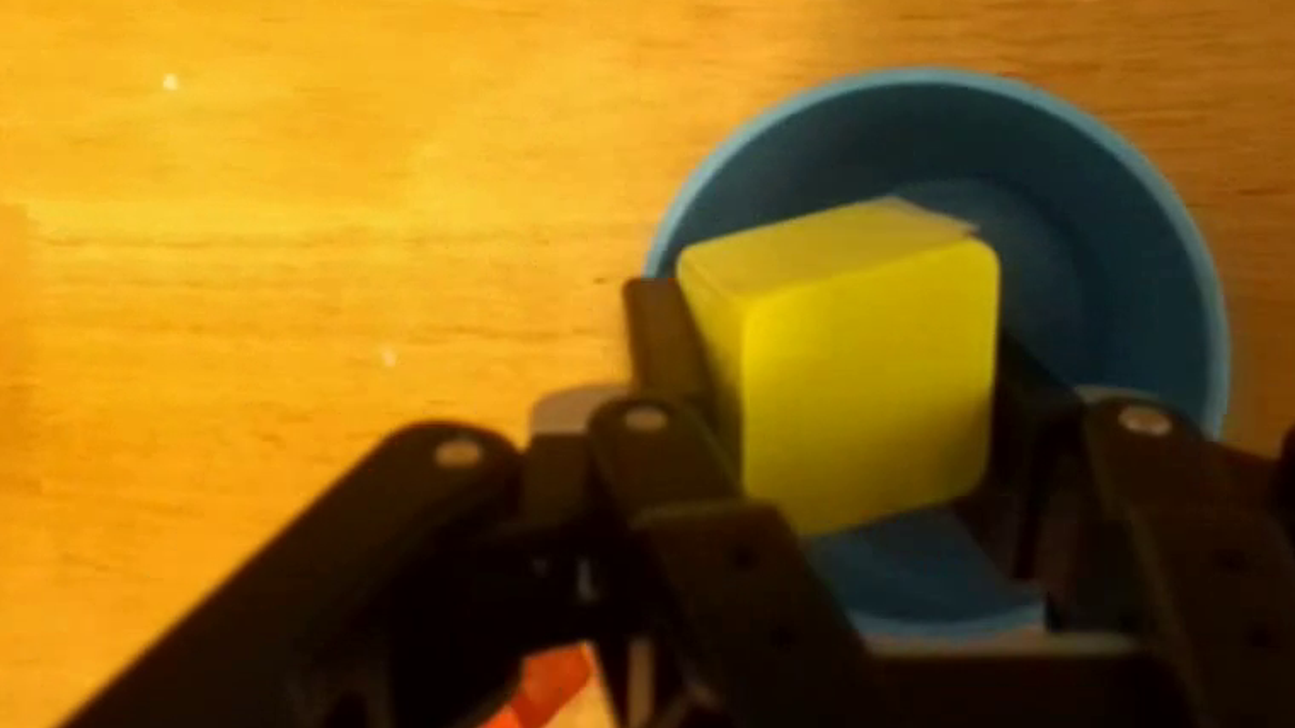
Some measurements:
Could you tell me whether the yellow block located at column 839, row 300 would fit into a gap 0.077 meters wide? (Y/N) Y
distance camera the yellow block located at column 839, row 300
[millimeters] about 140 millimeters
